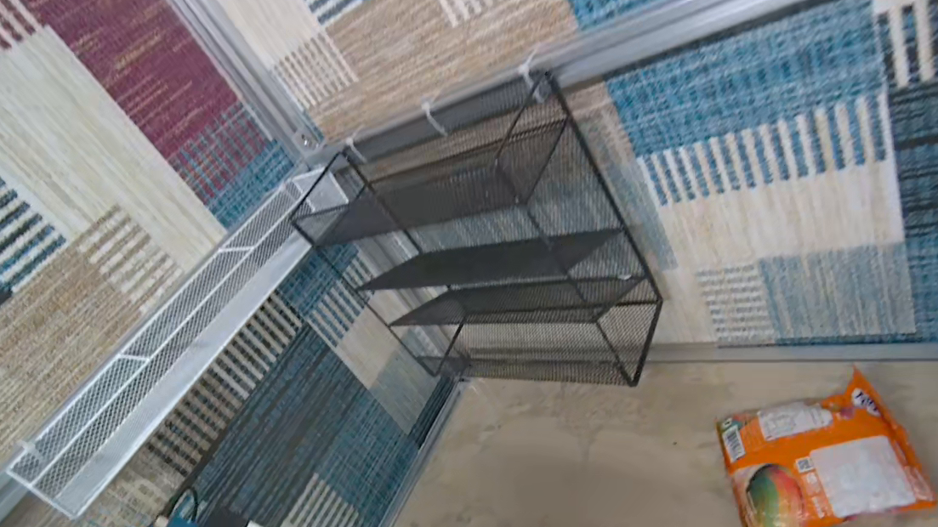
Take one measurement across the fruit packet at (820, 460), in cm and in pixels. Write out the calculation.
Actual span ~ 10.8 cm
Edges: (799, 402), (843, 521)
Span in the image = sqrt((843 - 799)**2 + (521 - 402)**2) = 127 px
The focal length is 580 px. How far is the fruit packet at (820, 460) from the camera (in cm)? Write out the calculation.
Depth = focal length * actual span / span in the image = 580 * 10.8 / 127 = 49.3 cm
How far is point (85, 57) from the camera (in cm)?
61.9
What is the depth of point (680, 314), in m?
0.72
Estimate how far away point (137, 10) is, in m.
0.66
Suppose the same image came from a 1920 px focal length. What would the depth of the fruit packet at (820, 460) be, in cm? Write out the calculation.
Depth = focal length * actual span / span in the image = 1920 * 10.8 / 127 = 163.3 cm
